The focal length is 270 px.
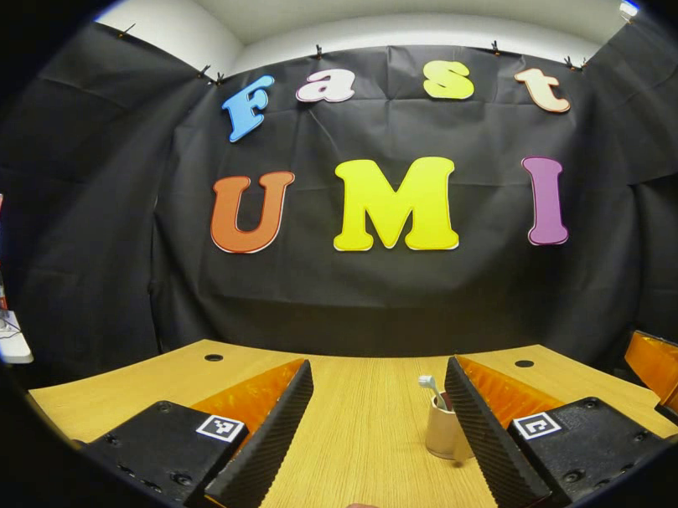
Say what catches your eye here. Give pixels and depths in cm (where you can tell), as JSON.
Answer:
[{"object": "wooden desktop", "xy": [359, 440], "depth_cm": 29.3}, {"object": "toothbrush", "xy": [426, 382]}, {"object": "beige cup", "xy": [442, 433], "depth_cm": 24.1}]

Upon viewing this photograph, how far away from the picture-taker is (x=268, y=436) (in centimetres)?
7.6

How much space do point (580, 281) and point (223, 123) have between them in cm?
130.3

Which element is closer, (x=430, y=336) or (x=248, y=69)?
(x=430, y=336)

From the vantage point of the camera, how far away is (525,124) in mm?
635

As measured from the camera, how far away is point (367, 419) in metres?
0.351

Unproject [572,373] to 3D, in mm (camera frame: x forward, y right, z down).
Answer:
(350, 484, 301)

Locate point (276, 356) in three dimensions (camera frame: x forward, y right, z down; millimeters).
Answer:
(633, -168, 295)

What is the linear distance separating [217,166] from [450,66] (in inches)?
35.95

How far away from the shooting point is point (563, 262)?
0.558m

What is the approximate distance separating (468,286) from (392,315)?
0.216m

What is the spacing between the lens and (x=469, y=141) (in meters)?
0.655

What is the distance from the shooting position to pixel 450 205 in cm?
65.0

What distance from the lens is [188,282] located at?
2.464 feet

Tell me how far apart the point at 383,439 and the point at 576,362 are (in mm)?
503

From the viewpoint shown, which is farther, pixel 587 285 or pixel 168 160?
pixel 168 160

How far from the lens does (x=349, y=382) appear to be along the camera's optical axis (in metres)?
0.495
